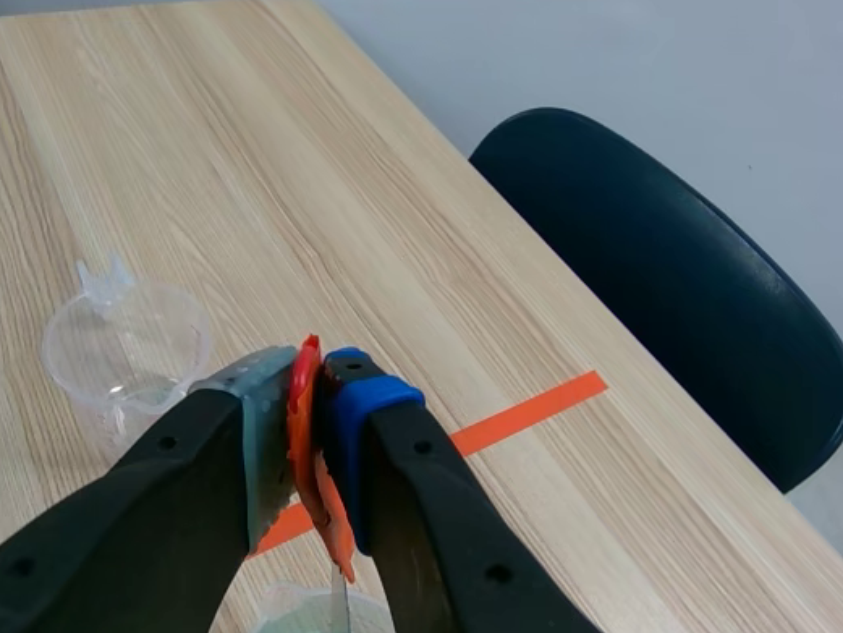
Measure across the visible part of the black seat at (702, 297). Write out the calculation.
Actual span ≈ 40.8 cm
Edge pixels: (527, 111), (839, 442)
Span in the image = sqrt((839 - 527)^2 + (442 - 111)^2) = 455 px
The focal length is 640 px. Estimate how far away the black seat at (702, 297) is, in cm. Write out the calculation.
Depth = focal length * actual span / span in the image = 640 * 40.8 / 455 = 57.4 cm
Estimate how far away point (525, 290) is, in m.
0.567
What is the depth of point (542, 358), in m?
0.523
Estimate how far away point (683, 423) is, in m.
0.507
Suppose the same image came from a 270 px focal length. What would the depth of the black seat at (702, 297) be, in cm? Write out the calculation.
Depth = focal length * actual span / span in the image = 270 * 40.8 / 455 = 24.2 cm
